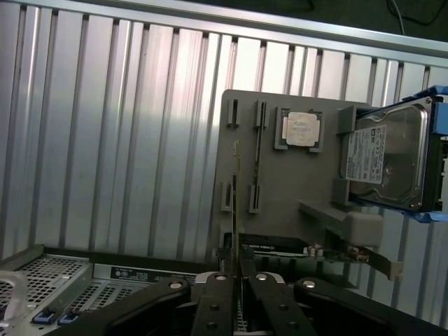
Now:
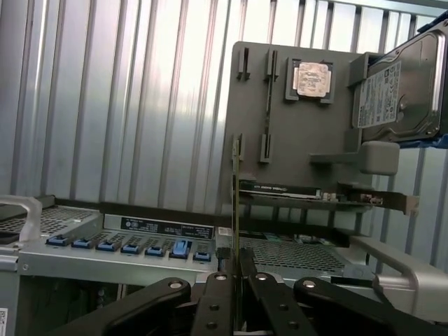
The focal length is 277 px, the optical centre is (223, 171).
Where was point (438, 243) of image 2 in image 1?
[425, 285]
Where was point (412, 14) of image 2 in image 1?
[400, 61]
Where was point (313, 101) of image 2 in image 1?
[302, 149]
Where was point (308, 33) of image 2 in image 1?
[298, 77]
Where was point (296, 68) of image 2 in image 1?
[285, 118]
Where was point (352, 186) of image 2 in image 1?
[340, 237]
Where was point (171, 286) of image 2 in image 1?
on the gripper
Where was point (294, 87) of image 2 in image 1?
[283, 137]
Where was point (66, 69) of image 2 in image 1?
[55, 117]
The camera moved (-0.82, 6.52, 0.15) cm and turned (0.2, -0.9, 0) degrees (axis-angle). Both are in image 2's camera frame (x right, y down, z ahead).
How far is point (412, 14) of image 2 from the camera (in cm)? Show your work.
In image 1: (400, 61)
Lens distortion: small
Corrected for the turn = (400, 61) rotated by (-0.2, 0.9, 0) degrees = (406, 61)
Disparity in y = 61 - 14 = 47 px
Pixels from centre = 61 - 171 = -110 px
Depth = (focal length * move down - pixels from centre * move ahead) / disparity = (277 * 6.52 - (-110) * 0.15) / 47 = (1806.04 - (-16.5)) / 47 = 1822.54 / 47 = 38.8 cm
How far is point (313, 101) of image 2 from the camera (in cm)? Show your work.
In image 1: (302, 149)
Lens distortion: small
Corrected for the turn = (302, 149) rotated by (-0.2, 0.9, 0) degrees = (307, 150)
Disparity in y = 150 - 101 = 49 px
Pixels from centre = 150 - 171 = -21 px
Depth = (focal length * move down - pixels from centre * move ahead) / disparity = (277 * 6.52 - (-21) * 0.15) / 49 = (1806.04 - (-3.15)) / 49 = 1809.19 / 49 = 36.9 cm
